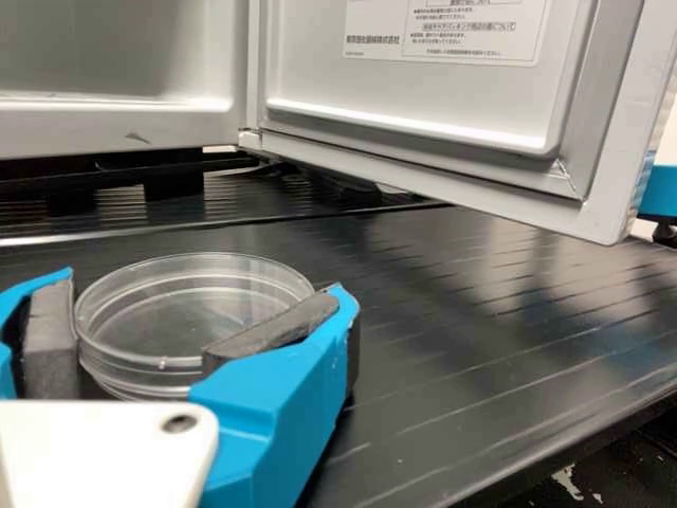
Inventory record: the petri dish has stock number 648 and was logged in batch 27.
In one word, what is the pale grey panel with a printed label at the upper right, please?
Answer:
Door
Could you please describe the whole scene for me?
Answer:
A clear, round petri dish is held between the dark pads of a blue gripper, above a black, ribbed surface. Behind it is a pale grey appliance or cabinet with its door open, and a label with Japanese text is on the inside of the door.
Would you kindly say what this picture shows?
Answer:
It shows a blue gripper holding a clear petri dish in front of an open, pale grey cabinet or appliance.
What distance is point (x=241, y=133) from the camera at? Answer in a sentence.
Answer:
I'd say 46.1cm.
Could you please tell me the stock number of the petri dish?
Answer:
Stock number 648
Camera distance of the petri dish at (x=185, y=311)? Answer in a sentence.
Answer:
That's 21.1cm.
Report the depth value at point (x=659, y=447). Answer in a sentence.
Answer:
It's 38.3cm away.
